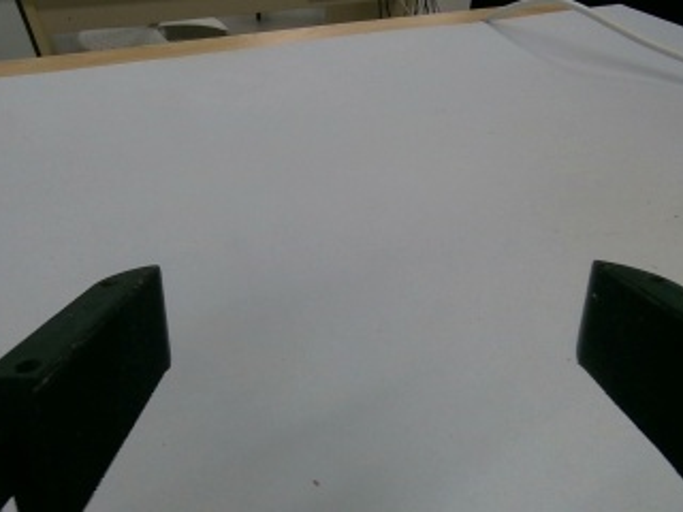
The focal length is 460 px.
**Question:** depth of the point at x=530, y=45
**Answer:** 0.498 m.

**Question:** does the camera sit more than 0.3 m from the point at x=573, y=344
Return a boolean.
**Answer:** False

**Question:** What depth would a depth sensor at the camera report for the point at x=197, y=220?
**Answer:** 0.257 m.

**Question:** Please determine how far apart the point at x=658, y=408 and the point at x=28, y=139 are.
**Answer:** 0.369 m.

**Question:** What's the camera's distance to the point at x=210, y=65?
**Answer:** 0.418 m.

**Question:** how far between the point at x=530, y=45 and the point at x=197, y=220
**Answer:** 0.423 m.

**Question:** Find the distance between the point at x=210, y=65 and the point at x=223, y=184.
**Answer:** 0.192 m.

**Question:** Compute the depth of the point at x=28, y=139 in camera coordinates.
**Answer:** 0.309 m.

